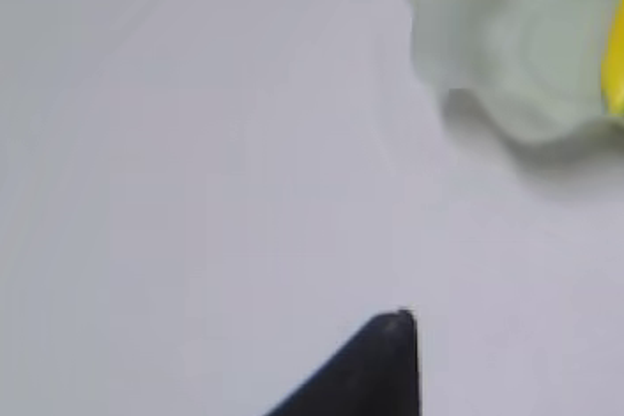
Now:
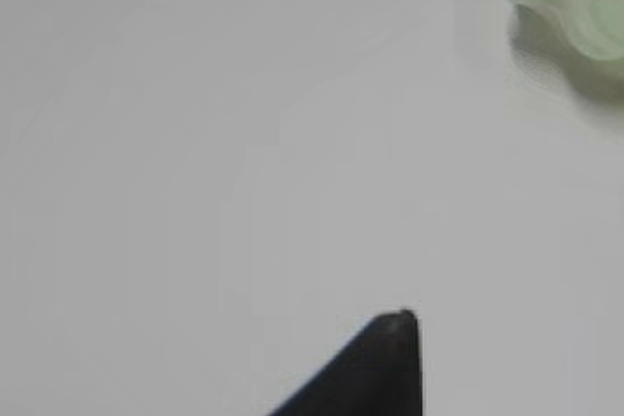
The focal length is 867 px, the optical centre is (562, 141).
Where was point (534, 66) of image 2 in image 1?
[468, 138]
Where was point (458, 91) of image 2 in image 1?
[389, 180]
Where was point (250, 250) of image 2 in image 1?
[182, 412]
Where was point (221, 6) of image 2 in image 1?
[120, 111]
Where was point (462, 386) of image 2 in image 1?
out of view
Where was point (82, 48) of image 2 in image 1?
out of view
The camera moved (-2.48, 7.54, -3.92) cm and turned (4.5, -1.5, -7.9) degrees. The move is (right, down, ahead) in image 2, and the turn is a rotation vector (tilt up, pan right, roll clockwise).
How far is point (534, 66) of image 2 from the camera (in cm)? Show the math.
Match in image 1: (468, 138)
Lens distortion: small
Corrected for the turn = (468, 138) rotated by (-4.5, 1.5, 7.9) degrees = (487, 195)
Shift in y = 195 − 66 = 129 px
Pixels from centre = 195 − 141 = 54 px
Depth = (focal length × move down − pixels from centre × move ahead) / shift = (867 × 7.54 − 54 × (-3.92)) / 129 = (6537.18 − (-211.68)) / 129 = 6748.86 / 129 = 52.3 cm
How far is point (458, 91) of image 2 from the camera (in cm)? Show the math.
Match in image 1: (389, 180)
Lens distortion: small
Corrected for the turn = (389, 180) rotated by (-4.5, 1.5, 7.9) degrees = (403, 225)
Shift in y = 225 − 91 = 134 px
Pixels from centre = 225 − 141 = 84 px
Depth = (focal length × move down − pixels from centre × move ahead) / shift = (867 × 7.54 − 84 × (-3.92)) / 134 = (6537.18 − (-329.28)) / 134 = 6866.46 / 134 = 51.2 cm
